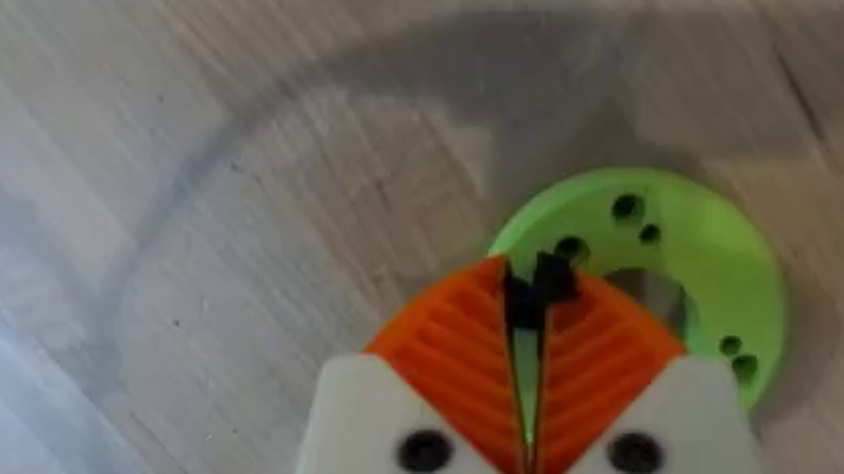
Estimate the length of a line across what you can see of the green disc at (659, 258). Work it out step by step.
Physical size ≈ 7.9 cm
Opposite edges: (544, 191), (783, 330)
Size in the image = √((783 - 544)² + (330 - 191)²) = 276 px
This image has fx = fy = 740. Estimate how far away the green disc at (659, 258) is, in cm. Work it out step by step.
Distance from the camera = focal length × physical size / size in the image = 740 × 7.9 / 276 = 21.2 cm
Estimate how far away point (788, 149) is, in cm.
21.9
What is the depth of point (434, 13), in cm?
20.8
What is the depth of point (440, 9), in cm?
20.8
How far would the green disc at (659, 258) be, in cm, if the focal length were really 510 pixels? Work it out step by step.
Distance from the camera = focal length × physical size / size in the image = 510 × 7.9 / 276 = 14.6 cm
